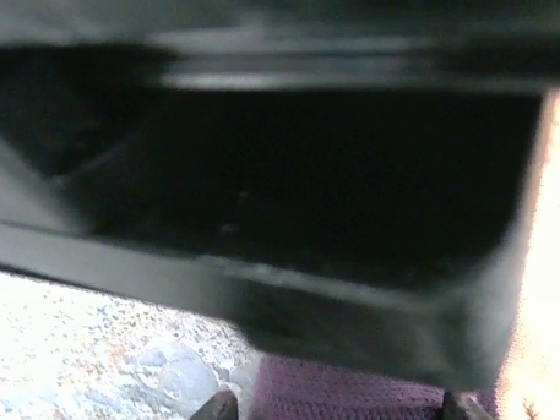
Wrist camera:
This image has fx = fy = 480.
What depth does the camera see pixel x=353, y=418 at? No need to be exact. ~10 centimeters.
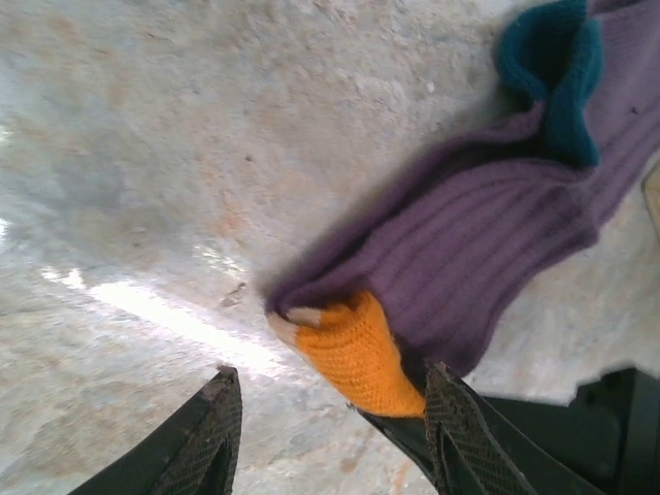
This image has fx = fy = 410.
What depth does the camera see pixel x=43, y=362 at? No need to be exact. ~11 centimeters.
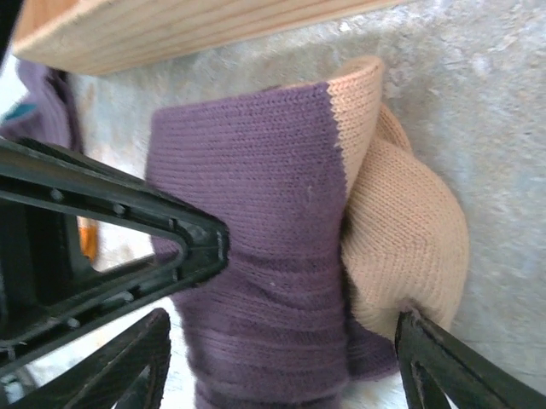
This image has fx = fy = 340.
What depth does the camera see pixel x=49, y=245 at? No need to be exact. ~11 centimeters.
